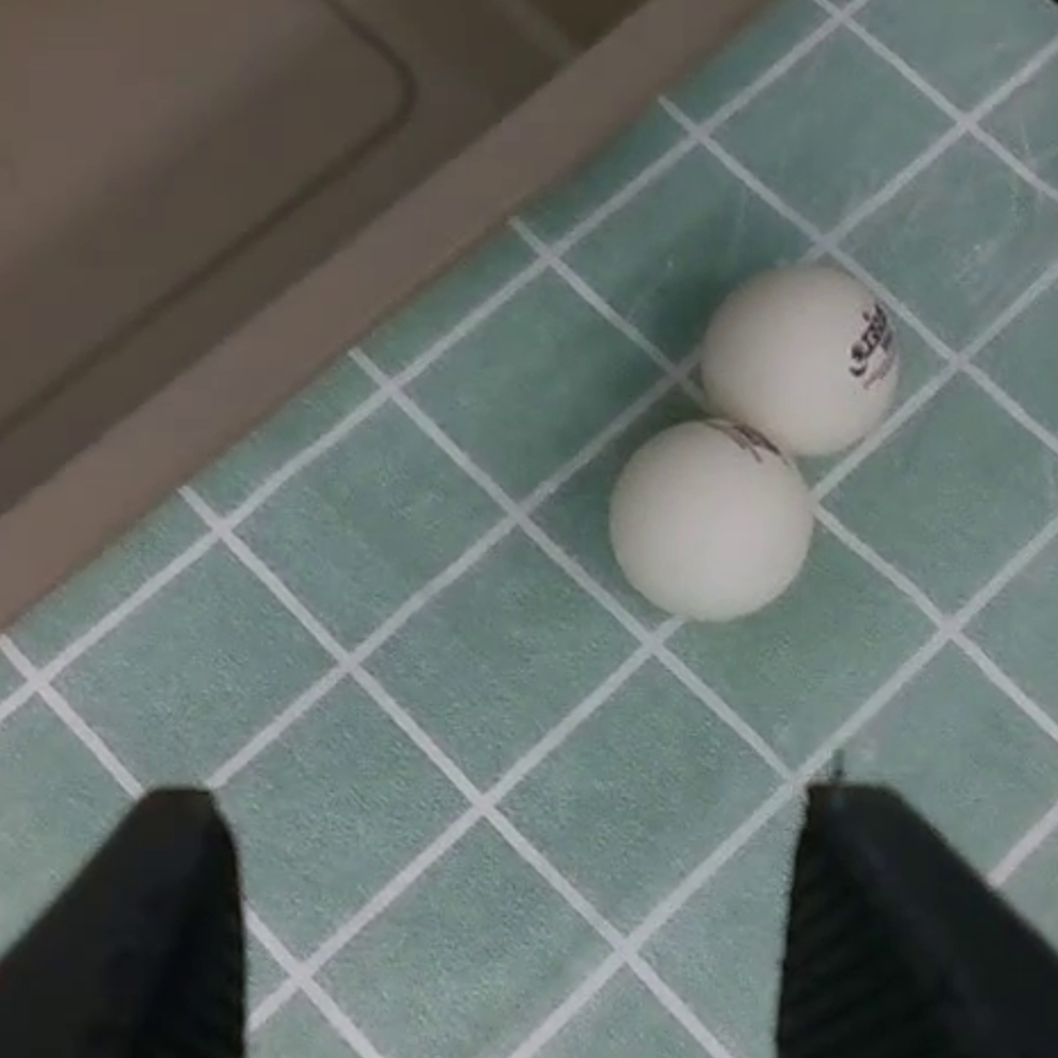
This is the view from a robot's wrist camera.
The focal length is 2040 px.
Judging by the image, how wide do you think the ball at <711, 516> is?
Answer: 1.5 inches.
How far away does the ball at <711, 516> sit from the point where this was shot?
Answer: 15.0 inches.
